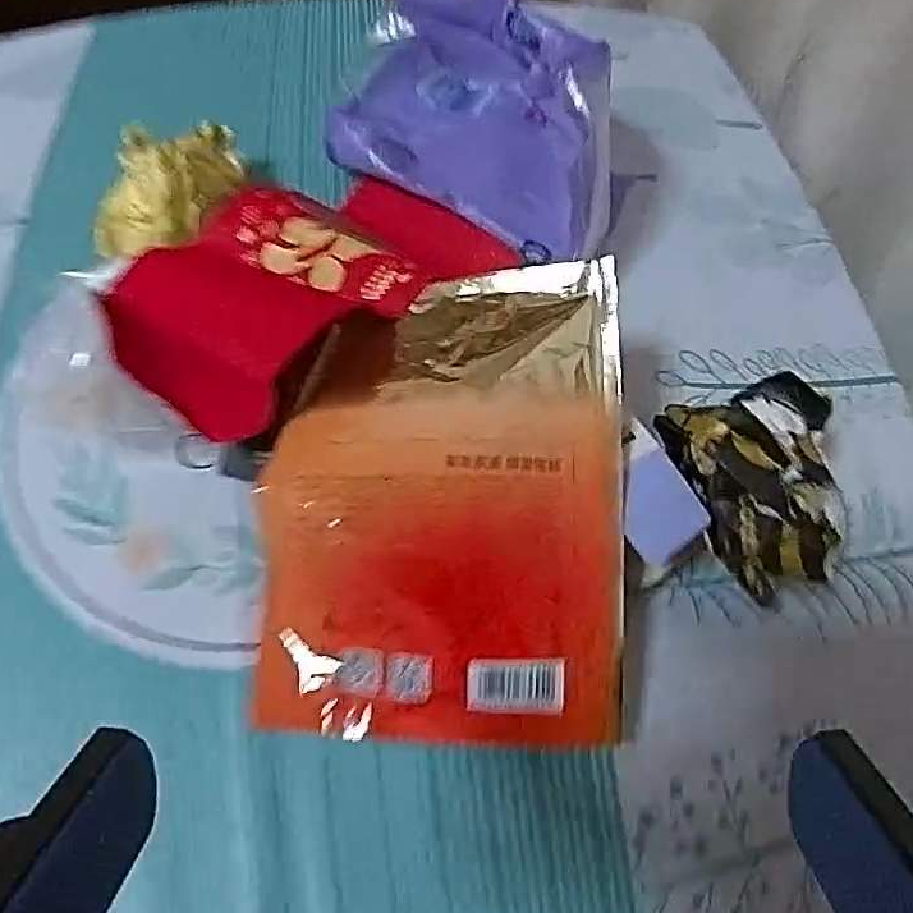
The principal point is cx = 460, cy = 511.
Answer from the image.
Q: Relative to the camera, what is the 3D location of the orange foil pouch? Give three values in centimetres along the axes x right, y down, z forward.
A: (-0.2, 0.6, 23.4)
